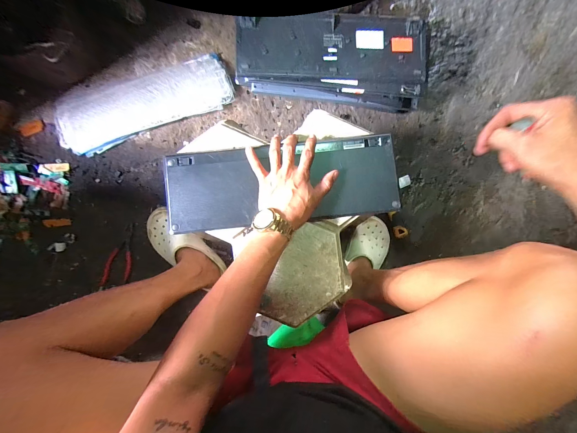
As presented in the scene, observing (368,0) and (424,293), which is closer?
(424,293)

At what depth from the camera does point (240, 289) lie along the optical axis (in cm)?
33.2

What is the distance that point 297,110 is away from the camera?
0.715 m

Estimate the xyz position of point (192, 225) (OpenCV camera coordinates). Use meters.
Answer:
(-0.172, 0.017, 0.442)

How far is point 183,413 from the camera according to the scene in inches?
9.58

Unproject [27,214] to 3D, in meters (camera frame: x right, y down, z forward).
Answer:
(-0.696, -0.005, 0.653)

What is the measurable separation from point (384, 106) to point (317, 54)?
0.221m

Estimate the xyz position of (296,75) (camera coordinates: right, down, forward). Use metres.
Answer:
(0.020, -0.331, 0.576)

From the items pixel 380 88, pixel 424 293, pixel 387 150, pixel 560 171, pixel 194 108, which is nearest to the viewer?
pixel 560 171

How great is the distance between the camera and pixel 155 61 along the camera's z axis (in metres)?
0.682

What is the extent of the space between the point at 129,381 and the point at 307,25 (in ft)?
2.557

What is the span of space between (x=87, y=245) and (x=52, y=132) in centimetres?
31.9

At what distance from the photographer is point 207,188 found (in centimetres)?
43.4

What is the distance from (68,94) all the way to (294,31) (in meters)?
0.617

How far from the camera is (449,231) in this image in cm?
71.5

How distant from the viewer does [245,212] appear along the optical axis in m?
0.440

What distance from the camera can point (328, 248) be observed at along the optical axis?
0.449 meters

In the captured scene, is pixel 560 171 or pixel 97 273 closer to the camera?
pixel 560 171

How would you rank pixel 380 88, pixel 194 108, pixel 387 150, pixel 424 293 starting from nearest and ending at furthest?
pixel 424 293 < pixel 387 150 < pixel 380 88 < pixel 194 108

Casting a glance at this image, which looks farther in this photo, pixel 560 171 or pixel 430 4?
pixel 430 4

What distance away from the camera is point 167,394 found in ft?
0.811

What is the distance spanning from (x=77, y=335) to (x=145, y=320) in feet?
0.368

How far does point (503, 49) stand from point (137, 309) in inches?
45.99
